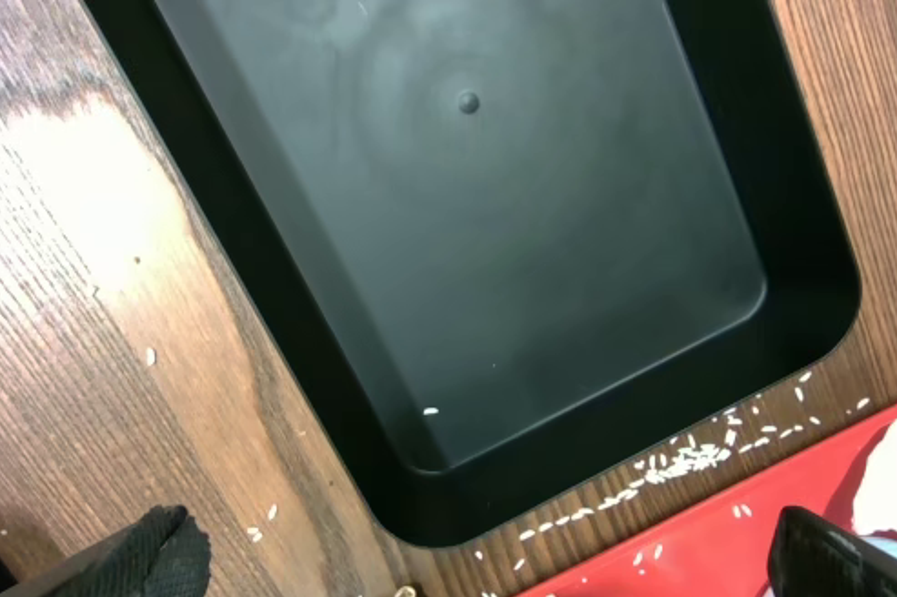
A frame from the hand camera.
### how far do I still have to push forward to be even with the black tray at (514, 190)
15.2 cm

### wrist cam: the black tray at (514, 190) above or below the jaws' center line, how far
2.1 cm up

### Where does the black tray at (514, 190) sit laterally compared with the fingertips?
1.0 cm to the right

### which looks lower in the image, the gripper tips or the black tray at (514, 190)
the gripper tips

